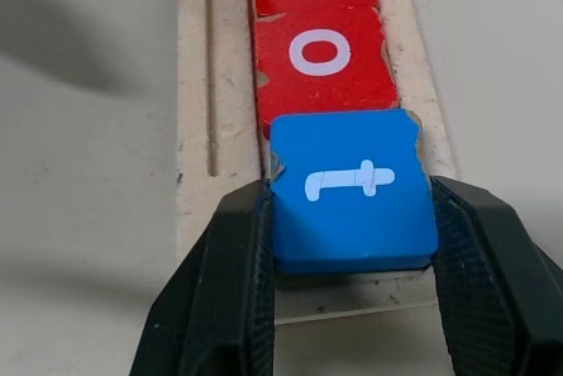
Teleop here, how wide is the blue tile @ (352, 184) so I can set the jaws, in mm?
28 mm

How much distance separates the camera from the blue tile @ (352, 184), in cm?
9.2 cm

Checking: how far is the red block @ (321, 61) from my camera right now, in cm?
11.4 cm

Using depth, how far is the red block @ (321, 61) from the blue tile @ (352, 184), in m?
0.035 m

